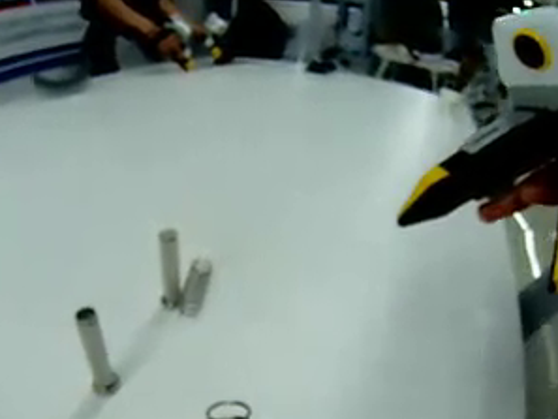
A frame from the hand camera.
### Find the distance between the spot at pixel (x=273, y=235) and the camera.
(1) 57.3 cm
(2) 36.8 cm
2

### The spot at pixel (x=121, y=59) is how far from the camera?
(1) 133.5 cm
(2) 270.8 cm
1

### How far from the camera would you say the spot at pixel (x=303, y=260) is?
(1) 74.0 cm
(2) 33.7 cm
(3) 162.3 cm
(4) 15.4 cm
2

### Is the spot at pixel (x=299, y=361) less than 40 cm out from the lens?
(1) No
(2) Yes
2

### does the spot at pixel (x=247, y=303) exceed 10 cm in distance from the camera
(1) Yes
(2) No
1

